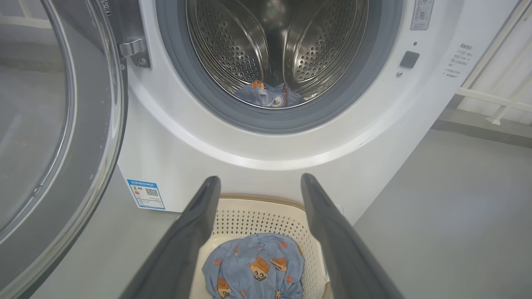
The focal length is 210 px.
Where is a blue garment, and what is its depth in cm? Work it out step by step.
Position in the image: (252, 269)
Edge pixels: (203, 266), (303, 266)
Size in the image = 303 − 203 = 100 px
Real size ≈ 21.0 cm
Depth = focal length × real size ÷ size in the image = 210 × 21.0 ÷ 100 = 44.1 cm
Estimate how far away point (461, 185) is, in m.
0.783
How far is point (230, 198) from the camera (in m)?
0.450
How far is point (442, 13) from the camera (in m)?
0.245
